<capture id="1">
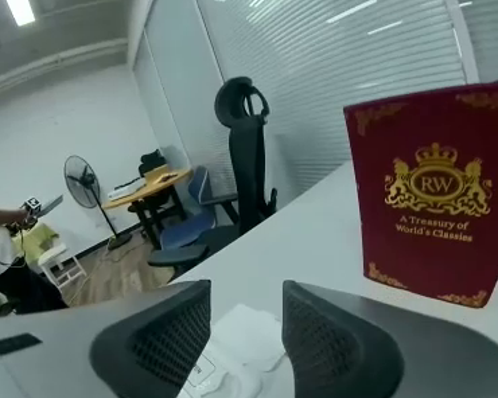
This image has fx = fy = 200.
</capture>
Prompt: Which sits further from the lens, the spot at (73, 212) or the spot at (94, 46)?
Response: the spot at (73, 212)

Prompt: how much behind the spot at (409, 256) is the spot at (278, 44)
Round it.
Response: roughly 0.5 meters

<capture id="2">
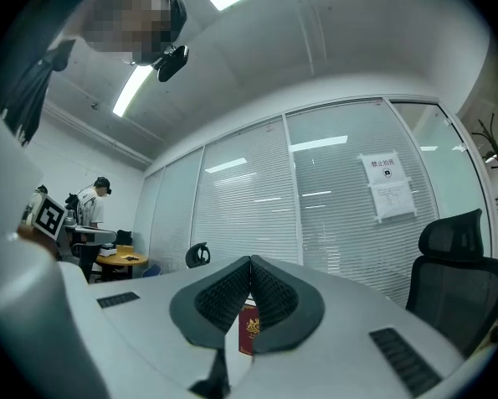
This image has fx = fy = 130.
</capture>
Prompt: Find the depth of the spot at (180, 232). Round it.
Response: roughly 1.4 meters

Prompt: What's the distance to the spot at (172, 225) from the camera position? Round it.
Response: roughly 1.5 meters

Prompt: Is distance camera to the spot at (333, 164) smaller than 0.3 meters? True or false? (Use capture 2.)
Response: false

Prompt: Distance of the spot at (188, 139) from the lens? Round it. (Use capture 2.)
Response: roughly 2.0 meters

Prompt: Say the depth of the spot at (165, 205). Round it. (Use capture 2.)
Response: roughly 1.7 meters

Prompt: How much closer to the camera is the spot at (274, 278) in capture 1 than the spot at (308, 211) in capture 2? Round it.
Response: 0.5 meters

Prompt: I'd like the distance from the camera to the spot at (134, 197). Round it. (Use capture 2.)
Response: roughly 2.5 meters

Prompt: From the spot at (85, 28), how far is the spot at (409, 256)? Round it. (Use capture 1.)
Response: roughly 4.3 meters

